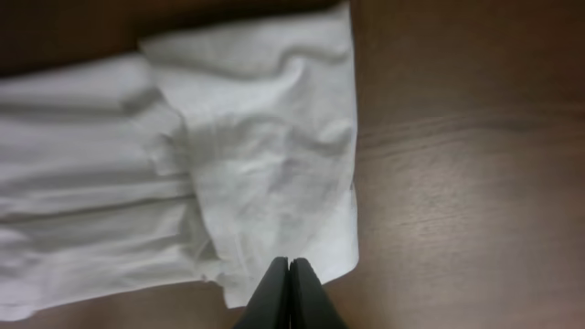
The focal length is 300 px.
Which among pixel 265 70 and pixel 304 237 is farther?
pixel 304 237

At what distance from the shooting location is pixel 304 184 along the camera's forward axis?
0.787 feet

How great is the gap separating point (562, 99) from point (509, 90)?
4.5cm

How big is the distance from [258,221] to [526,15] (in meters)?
0.25

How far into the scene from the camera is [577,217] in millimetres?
278

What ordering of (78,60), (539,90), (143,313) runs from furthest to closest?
(143,313) → (539,90) → (78,60)

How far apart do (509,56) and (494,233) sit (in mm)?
163

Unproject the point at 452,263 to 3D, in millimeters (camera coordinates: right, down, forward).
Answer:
(163, 100, 295)

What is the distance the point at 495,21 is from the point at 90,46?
28.4cm

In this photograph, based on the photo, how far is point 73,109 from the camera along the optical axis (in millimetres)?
220

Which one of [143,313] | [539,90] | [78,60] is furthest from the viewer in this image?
[143,313]

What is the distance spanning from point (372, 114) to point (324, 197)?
0.250 feet

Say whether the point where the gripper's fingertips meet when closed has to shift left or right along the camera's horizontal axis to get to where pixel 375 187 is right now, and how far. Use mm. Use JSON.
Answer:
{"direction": "right", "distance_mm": 74}

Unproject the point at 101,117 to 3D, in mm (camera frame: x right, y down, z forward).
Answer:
(-142, -35, 223)

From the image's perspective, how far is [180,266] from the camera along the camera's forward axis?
281mm

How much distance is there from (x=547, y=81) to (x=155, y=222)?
33.9 cm

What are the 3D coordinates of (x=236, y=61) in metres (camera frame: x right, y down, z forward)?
(-0.038, -0.073, 0.212)

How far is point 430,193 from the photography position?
0.857ft

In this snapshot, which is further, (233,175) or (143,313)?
(143,313)

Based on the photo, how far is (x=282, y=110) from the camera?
0.22 meters

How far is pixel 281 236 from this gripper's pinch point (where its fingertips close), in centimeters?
15.8

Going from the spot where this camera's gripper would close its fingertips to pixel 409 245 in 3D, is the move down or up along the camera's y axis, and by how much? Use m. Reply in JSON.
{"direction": "down", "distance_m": 0.044}

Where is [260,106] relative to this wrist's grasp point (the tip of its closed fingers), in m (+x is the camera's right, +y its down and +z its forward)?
(-0.021, -0.077, 0.126)

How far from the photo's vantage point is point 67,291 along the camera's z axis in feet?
0.94

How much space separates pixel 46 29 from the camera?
0.20 meters

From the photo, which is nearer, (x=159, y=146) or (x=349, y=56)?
(x=349, y=56)

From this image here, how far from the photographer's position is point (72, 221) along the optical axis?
0.26m
